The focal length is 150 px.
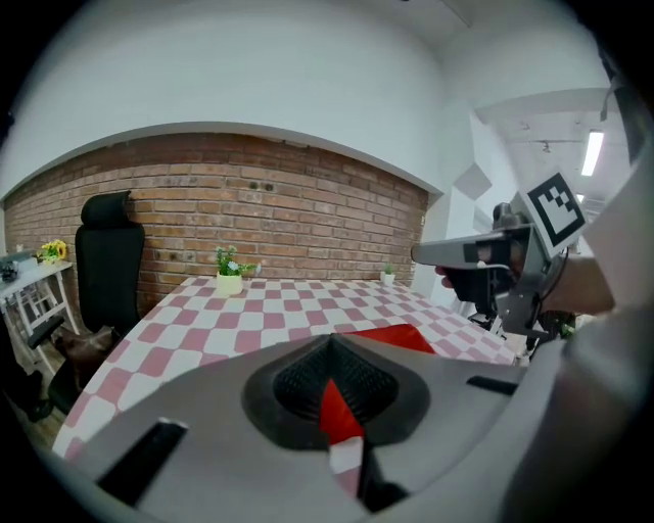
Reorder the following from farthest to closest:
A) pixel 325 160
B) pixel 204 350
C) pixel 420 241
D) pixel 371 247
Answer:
pixel 420 241
pixel 371 247
pixel 325 160
pixel 204 350

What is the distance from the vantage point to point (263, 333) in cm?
37.1

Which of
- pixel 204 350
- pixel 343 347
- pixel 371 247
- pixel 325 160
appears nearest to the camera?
pixel 343 347

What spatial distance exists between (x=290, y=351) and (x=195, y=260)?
0.800 metres

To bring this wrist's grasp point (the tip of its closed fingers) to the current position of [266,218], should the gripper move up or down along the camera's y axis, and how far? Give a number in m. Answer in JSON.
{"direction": "up", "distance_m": 0.254}

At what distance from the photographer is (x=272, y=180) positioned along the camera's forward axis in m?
0.648

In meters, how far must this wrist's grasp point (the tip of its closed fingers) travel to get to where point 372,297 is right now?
0.638

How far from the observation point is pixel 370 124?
0.592 metres

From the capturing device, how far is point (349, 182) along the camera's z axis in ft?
2.544

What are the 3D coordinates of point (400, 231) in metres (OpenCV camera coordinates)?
(0.485, -0.198, 0.967)

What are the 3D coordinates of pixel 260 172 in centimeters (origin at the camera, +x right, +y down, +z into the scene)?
(-30.8, -40.8, 62.0)

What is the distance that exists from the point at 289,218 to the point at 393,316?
2.065 ft

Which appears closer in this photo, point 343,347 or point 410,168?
point 343,347

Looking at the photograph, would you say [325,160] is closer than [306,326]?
No

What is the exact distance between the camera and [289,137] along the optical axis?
552mm

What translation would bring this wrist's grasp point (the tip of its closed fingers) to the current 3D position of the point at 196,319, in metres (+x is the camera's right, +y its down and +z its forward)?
(-0.384, 0.115, 0.242)

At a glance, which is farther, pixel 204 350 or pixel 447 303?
pixel 447 303

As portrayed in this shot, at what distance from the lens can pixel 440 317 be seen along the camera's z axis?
1.845 ft

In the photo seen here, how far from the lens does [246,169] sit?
0.596 meters

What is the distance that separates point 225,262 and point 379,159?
0.821 metres

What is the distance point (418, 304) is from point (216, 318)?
823 millimetres

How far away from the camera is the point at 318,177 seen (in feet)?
2.345

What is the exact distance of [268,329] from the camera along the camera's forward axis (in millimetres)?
393

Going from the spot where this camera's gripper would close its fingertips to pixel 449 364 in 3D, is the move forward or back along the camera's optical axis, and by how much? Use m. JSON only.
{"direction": "back", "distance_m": 0.060}

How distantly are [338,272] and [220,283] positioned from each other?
596 millimetres

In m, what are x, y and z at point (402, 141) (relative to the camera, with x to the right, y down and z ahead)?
(0.407, -0.652, 0.669)

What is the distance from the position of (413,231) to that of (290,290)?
0.916 m
